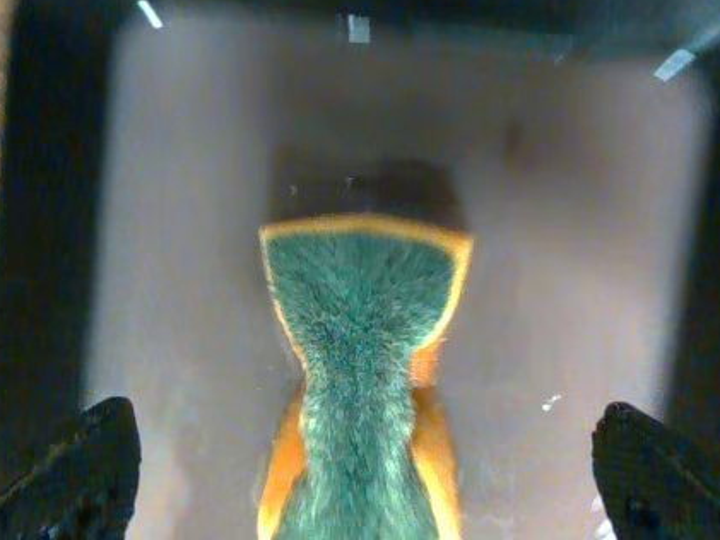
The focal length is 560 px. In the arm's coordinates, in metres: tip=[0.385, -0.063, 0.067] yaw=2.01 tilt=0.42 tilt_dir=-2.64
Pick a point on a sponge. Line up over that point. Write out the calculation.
Sponge: at (365, 269)
Going straight down, the gripper lands at: (369, 364)
Gap right in the picture ~ -0.001 m
Gap up in the picture ~ 0.024 m
Picture right, in the arm's axes = (cos(yaw), sin(yaw)) = (cos(2.01), sin(2.01)) = (-0.425, 0.905)
Picture up, in the arm's axes = (-sin(yaw), cos(yaw)) = (-0.905, -0.425)
Move = gap right * picture right + gap up * picture up = -0.001 * (-0.425, 0.905) + 0.024 * (-0.905, -0.425) = (-0.021, -0.011) m
New position = tip + move = (0.385, -0.063) + (-0.021, -0.011) = (0.364, -0.074) m
Length of the move = sqrt((-0.021)**2 + (-0.011)**2) = 0.024 m
Lined up before the move (within 0.02 m)? 0.024 >= 0.02, so no
